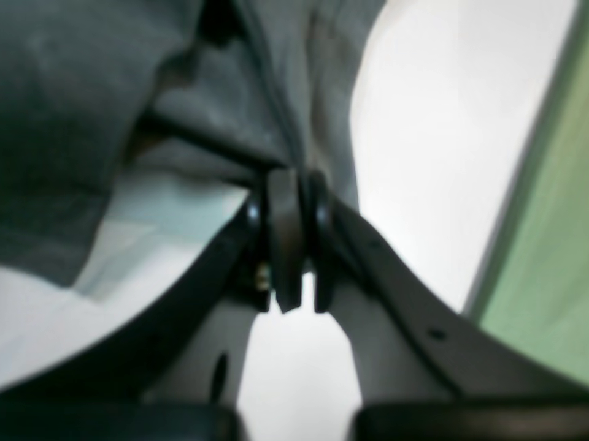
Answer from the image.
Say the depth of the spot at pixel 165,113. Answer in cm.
12.2 centimetres.

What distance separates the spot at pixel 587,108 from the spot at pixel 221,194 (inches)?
10.2 inches.

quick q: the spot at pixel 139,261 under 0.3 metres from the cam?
Yes.

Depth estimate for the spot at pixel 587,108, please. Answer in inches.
9.1 inches.

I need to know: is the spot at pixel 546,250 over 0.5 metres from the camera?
No.

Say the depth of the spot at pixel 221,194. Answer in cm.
15.4 centimetres.

